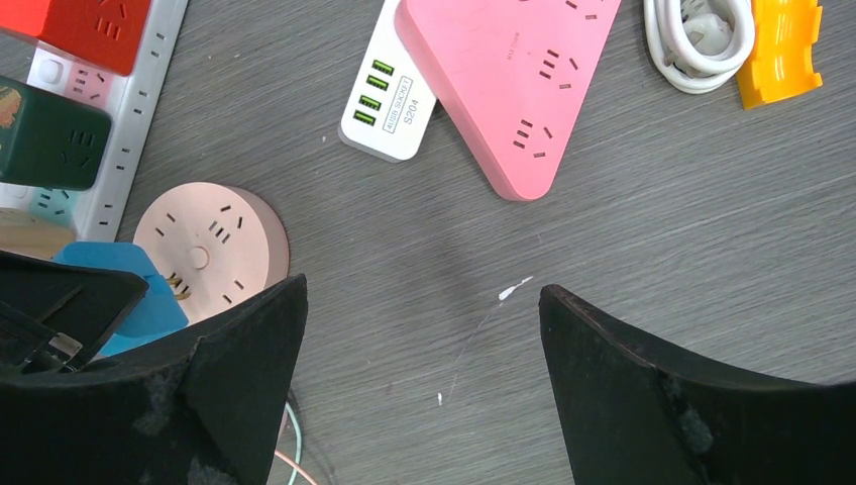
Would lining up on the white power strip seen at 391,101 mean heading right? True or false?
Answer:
False.
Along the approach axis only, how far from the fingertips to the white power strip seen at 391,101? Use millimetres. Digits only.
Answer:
147
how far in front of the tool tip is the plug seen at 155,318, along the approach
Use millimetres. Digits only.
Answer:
39
